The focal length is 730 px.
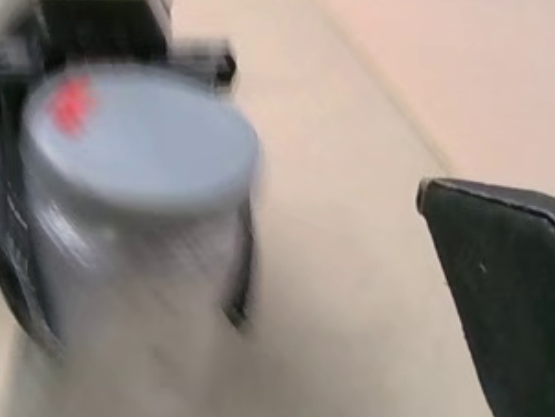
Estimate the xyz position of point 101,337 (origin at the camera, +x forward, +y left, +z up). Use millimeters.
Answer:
(153, 37, -27)

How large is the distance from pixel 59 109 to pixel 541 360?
0.10 meters

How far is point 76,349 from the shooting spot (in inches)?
6.17

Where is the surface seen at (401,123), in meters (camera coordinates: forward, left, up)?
(0.505, -0.081, 0.057)

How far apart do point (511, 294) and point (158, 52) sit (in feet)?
0.44

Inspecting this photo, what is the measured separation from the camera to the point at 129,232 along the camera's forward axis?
0.14 meters

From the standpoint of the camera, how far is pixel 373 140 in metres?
0.48

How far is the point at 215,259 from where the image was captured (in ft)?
0.49

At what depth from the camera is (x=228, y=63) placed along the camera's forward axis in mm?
207

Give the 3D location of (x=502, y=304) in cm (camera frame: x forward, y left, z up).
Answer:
(9.2, -2.6, -1.1)

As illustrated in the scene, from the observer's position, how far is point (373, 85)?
0.54 m

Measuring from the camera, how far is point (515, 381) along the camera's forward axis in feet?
0.30

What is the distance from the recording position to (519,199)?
0.297ft

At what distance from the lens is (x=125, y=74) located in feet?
0.53

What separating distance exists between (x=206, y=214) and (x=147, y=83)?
4.0 centimetres
